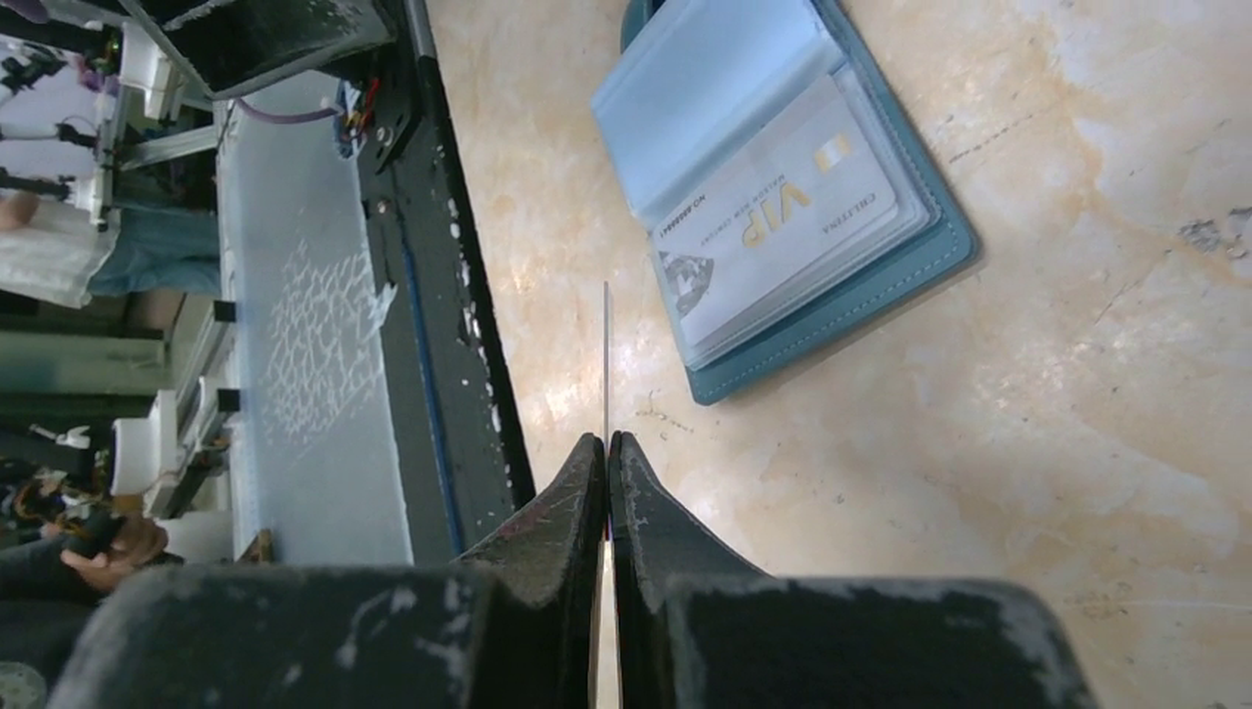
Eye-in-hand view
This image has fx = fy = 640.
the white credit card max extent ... 3 in
